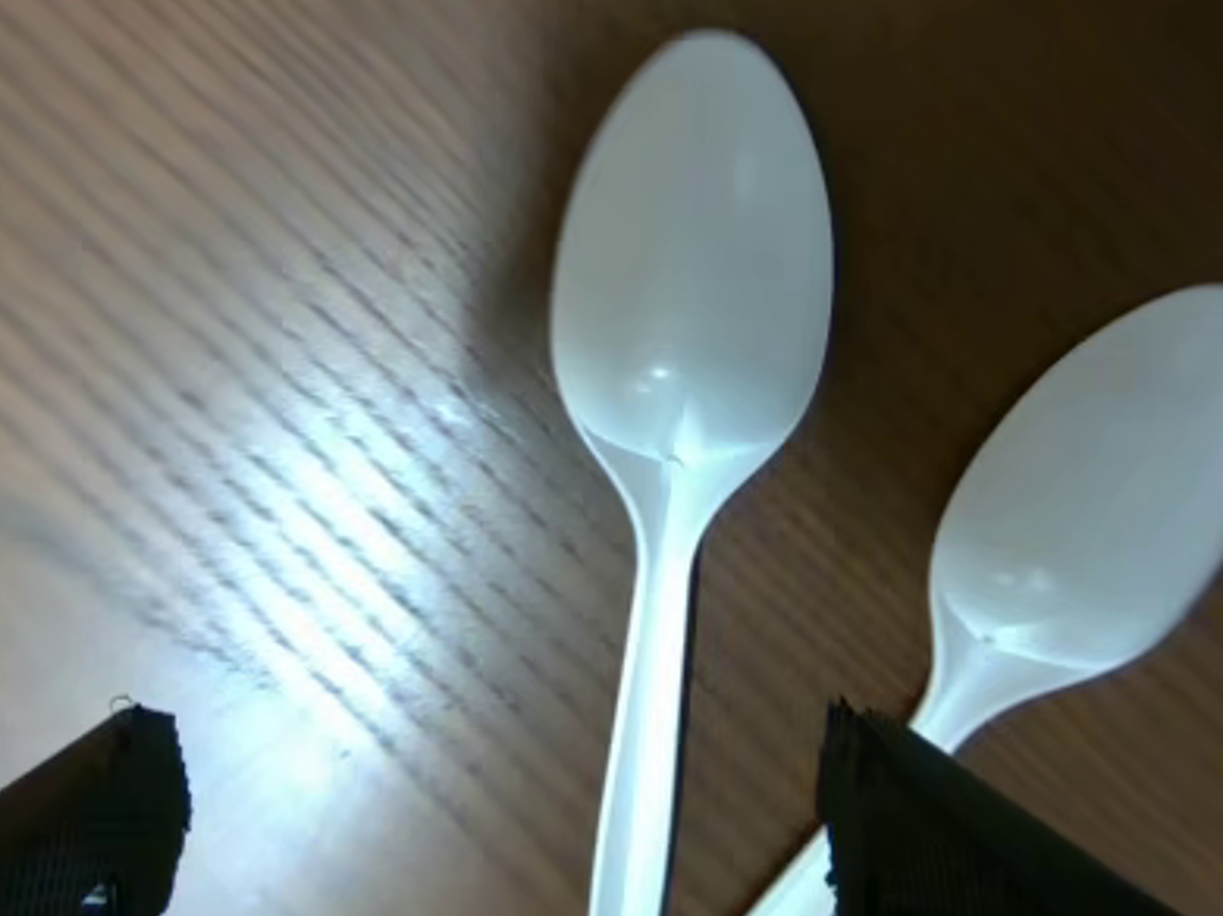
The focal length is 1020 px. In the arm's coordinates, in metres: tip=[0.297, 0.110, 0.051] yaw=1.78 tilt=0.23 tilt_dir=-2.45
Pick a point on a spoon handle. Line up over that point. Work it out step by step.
Spoon handle: at (641, 792)
Going straight down, the gripper lands at: (527, 528)
Offset right in the image ≈ 0.019 m
Offset up in the image ≈ -0.045 m
Image right, in the arm's axes = (cos(yaw), sin(yaw)) = (cos(1.78), sin(1.78)) = (-0.208, 0.978)
Image up, in the arm's axes = (-sin(yaw), cos(yaw)) = (-0.978, -0.208)
Move = offset right × image right + offset up × image up = 0.019 × (-0.208, 0.978) + (-0.045) × (-0.978, -0.208) = (0.040, 0.028) m
New position = tip + move = (0.297, 0.110) + (0.040, 0.028) = (0.337, 0.138) m
Length of the move = √(0.040² + 0.028²) = 0.049 m
Lined up before moving (within 0.02 m)? 0.049 ≥ 0.02, so no
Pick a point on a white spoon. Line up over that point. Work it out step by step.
White spoon: at (1105, 497)
Going straight down, the gripper lands at: (527, 528)
Offset right in the image ≈ 0.081 m
Offset up in the image ≈ 0.009 m
Image right, in the arm's axes = (cos(yaw), sin(yaw)) = (cos(1.78), sin(1.78)) = (-0.208, 0.978)
Image up, in the arm's axes = (-sin(yaw), cos(yaw)) = (-0.978, -0.208)
Move = offset right × image right + offset up × image up = 0.081 × (-0.208, 0.978) + 0.009 × (-0.978, -0.208) = (-0.026, 0.077) m
New position = tip + move = (0.297, 0.110) + (-0.026, 0.077) = (0.271, 0.187) m
Length of the move = √((-0.026)² + 0.077²) = 0.081 m
Lined up before moving (within 0.02 m)? 0.081 ≥ 0.02, so no
